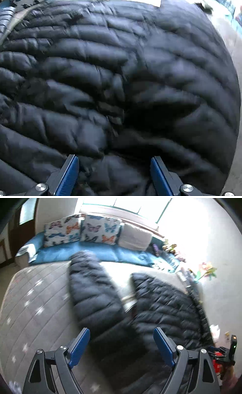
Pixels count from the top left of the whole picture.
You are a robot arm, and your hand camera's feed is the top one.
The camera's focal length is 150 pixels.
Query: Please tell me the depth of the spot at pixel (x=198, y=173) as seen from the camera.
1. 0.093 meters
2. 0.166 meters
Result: 1
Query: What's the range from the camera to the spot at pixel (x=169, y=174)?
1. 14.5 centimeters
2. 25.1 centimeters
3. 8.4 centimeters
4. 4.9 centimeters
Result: 3
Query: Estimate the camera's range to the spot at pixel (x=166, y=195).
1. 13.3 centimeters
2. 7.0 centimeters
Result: 2
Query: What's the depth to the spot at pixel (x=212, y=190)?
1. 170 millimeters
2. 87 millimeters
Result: 2
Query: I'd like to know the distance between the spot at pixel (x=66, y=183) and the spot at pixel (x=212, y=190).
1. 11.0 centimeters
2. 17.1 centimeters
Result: 1
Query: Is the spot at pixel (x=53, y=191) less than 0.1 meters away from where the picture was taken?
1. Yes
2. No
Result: 1
